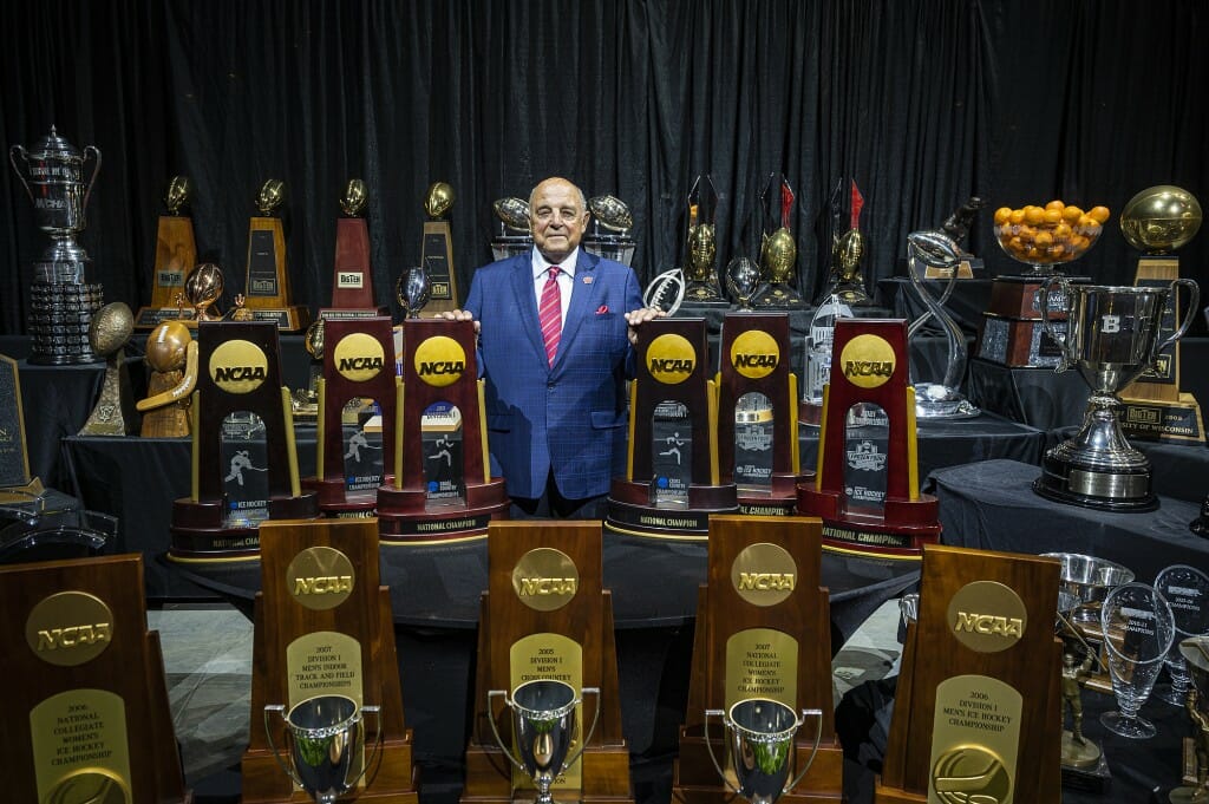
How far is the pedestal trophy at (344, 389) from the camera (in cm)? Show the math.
Edges: (367, 317), (350, 518)
Physical span ≈ 35.9 cm
Span in pixels = √((367 - 350)² + (518 - 317)²) = 202 px
Focal length ≈ 900 px
Distance = focal length × physical span / span in pixels = 900 × 35.9 / 202 = 160.0 cm
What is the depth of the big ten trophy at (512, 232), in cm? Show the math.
Edges: (507, 197), (513, 256)
Physical span ≈ 24.2 cm
Span in pixels = √((513 - 507)² + (256 - 197)²) = 59 px
Distance = focal length × physical span / span in pixels = 900 × 24.2 / 59 = 369.2 cm
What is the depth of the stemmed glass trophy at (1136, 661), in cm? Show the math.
Edges: (1136, 582), (1136, 740)
Physical span ≈ 23.7 cm
Span in pixels = 740 - 582 = 158 px
Distance = focal length × physical span / span in pixels = 900 × 23.7 / 158 = 135.0 cm
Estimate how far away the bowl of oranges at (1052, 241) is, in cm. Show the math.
Edges: (993, 233), (1109, 218)
Physical span ≈ 37.9 cm
Span in pixels = √((1109 - 993)² + (233 - 218)²) = 117 px
Distance = focal length × physical span / span in pixels = 900 × 37.9 / 117 = 291.5 cm
